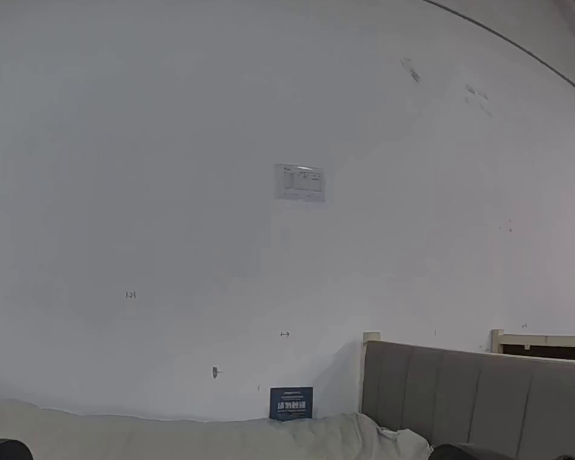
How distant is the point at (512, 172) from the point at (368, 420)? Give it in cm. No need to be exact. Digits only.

180

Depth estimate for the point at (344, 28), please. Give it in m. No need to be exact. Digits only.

1.83

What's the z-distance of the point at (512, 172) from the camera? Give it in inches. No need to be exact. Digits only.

76

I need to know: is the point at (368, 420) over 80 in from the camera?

no

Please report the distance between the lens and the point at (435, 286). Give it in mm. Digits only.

1550

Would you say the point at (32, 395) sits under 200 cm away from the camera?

yes

